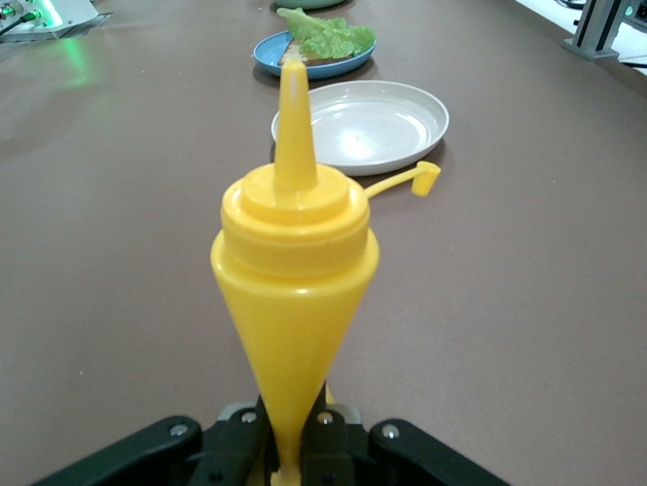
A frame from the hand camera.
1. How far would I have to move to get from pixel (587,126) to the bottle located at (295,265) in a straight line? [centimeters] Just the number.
49.4
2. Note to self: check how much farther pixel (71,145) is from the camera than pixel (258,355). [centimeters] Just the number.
41.9
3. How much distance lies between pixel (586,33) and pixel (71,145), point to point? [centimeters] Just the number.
73.7
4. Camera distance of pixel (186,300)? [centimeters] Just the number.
31.7
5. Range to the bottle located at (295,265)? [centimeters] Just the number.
8.9
